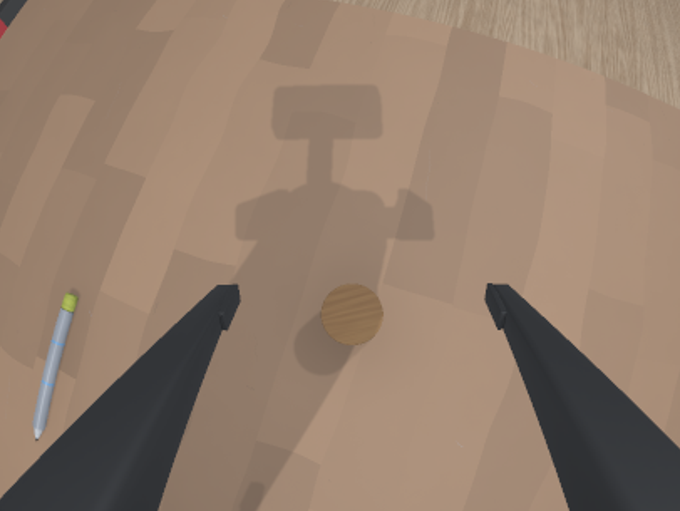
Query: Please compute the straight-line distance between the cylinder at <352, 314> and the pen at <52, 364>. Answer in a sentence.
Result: The Euclidean distance from the cylinder at <352, 314> to the pen at <52, 364> measures 0.222 m.
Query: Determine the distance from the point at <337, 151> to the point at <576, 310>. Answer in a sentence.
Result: The 3D distance between the point at <337, 151> and the point at <576, 310> comes to 0.194 m.
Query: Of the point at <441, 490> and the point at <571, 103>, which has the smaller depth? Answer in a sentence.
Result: Between the point at <441, 490> and the point at <571, 103>, the one more in the foreground is the point at <441, 490>.
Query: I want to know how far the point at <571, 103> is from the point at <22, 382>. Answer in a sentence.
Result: The vector from the point at <571, 103> to the point at <22, 382> has a length of 0.486 m.
